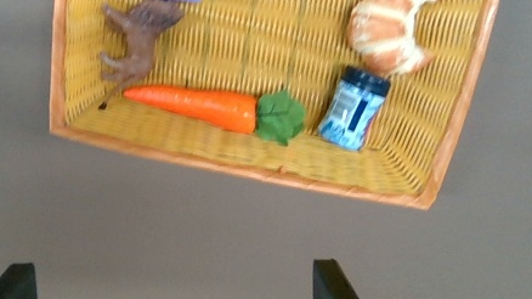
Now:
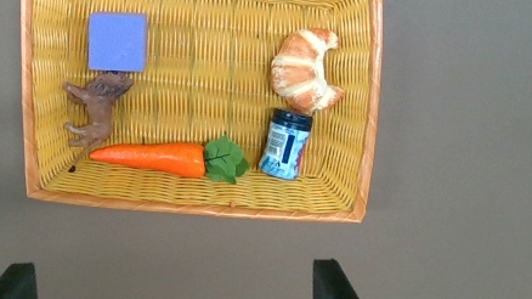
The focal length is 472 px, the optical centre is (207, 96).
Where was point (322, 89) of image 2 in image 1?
[410, 50]
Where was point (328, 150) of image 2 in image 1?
[399, 121]
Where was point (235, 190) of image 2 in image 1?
[285, 152]
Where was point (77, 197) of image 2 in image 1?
[106, 139]
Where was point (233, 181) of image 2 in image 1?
[285, 143]
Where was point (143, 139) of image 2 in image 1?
[187, 81]
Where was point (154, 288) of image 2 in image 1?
[179, 245]
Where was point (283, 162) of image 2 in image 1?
[349, 129]
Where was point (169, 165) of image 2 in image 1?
[214, 116]
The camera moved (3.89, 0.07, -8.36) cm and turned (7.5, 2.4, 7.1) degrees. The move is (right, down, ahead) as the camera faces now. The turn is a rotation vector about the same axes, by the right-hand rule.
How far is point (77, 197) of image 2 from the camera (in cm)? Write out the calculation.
Same point in image 1: (106, 139)
Lens distortion: small
Without the rotation = (106, 139) rotated by (-7.5, -2.4, -7.1) degrees = (93, 217)
Disparity in y = 217 - 197 = 20 px
Pixels from centre = 217 - 96 = 121 px
Depth = (focal length * move down - pixels from centre * move ahead) / disparity = (472 * 0.07 - 121 * (-8.36)) / 20 = (33.04 - (-1011.56)) / 20 = 1044.6 / 20 = 52.2 cm
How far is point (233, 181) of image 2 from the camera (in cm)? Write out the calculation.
Same point in image 1: (285, 143)
Lens distortion: small
Without the rotation = (285, 143) rotated by (-7.5, -2.4, -7.1) degrees = (275, 197)
Disparity in x = 275 - 233 = 42 px
Pixels from centre = 275 - 207 = 68 px
Depth = (focal length * move right - pixels from centre * move ahead) / disparity = (472 * 3.89 - 68 * (-8.36)) / 42 = (1836.08 - (-568.48)) / 42 = 2404.56 / 42 = 57.3 cm
